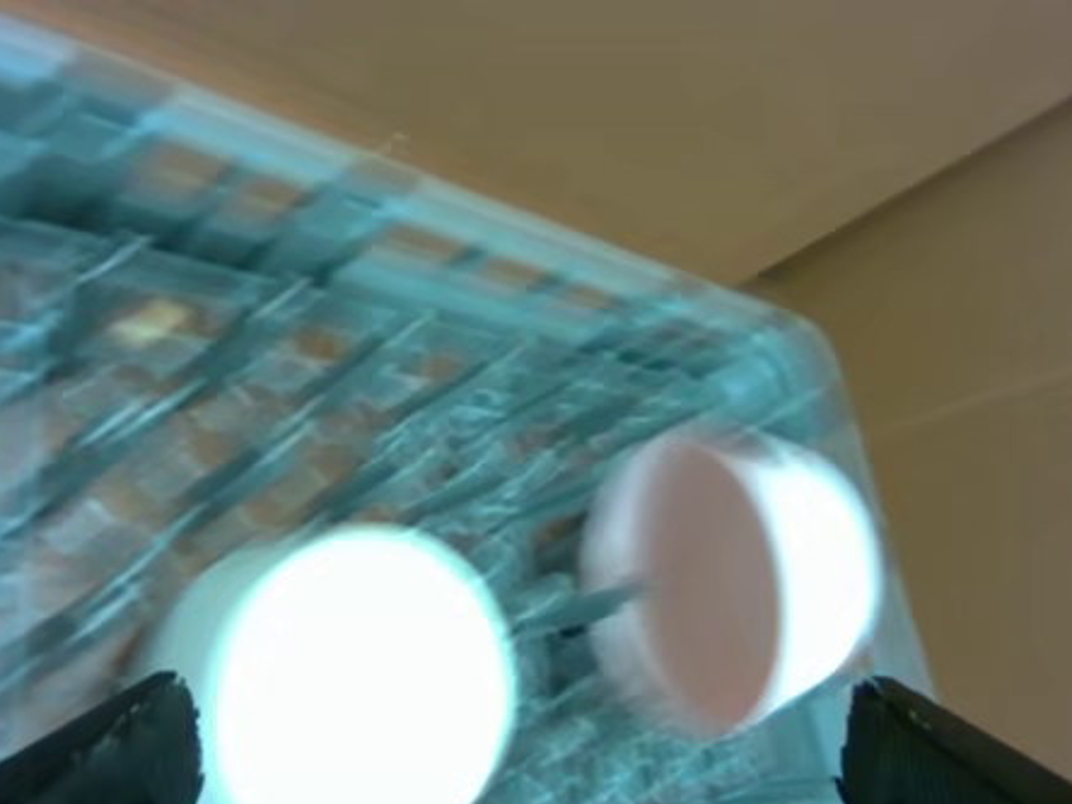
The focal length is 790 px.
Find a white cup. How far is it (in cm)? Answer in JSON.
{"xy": [732, 522], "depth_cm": 26.3}
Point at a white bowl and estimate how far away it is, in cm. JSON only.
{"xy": [329, 641], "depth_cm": 23.0}
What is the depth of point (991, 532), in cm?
57.0
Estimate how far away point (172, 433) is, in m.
0.30
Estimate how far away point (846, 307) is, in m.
0.68
